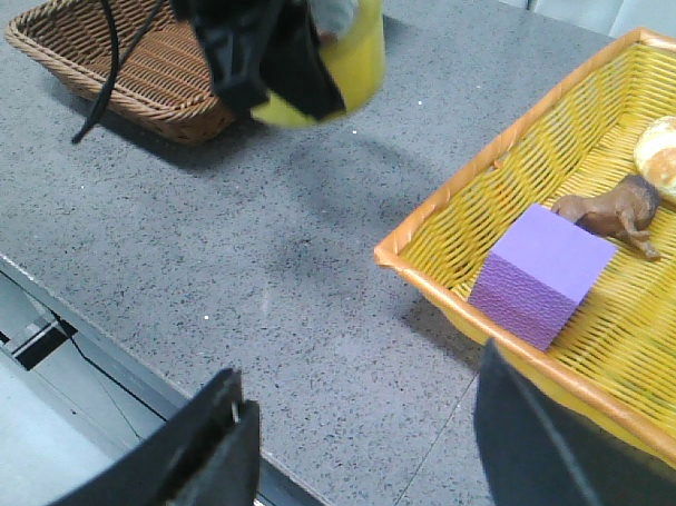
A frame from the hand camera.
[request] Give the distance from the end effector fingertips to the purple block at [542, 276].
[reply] Approximately 237 millimeters
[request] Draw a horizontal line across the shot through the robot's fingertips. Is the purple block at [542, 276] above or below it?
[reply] Above
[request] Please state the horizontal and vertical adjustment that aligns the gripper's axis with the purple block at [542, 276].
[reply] 108 millimeters right / 56 millimeters down
